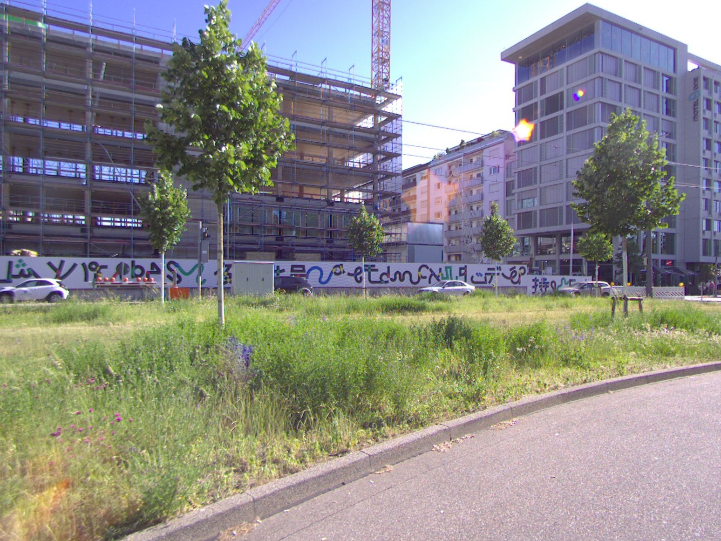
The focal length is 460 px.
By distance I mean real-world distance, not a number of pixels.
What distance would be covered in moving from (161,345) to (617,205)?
10.8 meters

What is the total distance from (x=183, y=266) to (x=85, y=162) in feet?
41.0

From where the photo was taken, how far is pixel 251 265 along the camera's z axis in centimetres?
2441

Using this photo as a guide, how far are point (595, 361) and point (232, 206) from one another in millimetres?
38697

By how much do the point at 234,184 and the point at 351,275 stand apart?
103 ft

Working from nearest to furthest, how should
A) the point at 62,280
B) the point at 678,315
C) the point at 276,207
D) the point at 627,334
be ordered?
1. the point at 627,334
2. the point at 678,315
3. the point at 62,280
4. the point at 276,207

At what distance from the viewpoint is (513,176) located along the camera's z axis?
72138mm

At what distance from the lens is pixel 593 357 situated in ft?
25.7

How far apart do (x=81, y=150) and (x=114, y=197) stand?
15.1 feet

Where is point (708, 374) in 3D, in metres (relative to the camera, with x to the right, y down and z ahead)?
(5.20, 1.49, 6.98)

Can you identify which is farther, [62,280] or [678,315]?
[62,280]

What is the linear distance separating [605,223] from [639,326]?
3539 millimetres

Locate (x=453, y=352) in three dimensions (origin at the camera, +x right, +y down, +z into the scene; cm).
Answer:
(139, 119, 694)

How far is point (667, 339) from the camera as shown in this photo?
8597 mm

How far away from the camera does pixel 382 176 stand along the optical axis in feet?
169

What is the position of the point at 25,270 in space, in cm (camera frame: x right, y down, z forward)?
(-2162, -4, 2902)

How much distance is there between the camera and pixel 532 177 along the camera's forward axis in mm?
68451

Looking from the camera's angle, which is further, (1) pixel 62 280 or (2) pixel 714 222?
(2) pixel 714 222

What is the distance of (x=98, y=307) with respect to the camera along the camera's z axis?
48.6 ft

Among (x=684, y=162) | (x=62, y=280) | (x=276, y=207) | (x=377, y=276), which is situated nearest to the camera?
(x=62, y=280)

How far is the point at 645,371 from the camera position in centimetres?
665

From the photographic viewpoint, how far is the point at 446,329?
8058 mm

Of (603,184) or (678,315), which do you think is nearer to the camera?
(678,315)
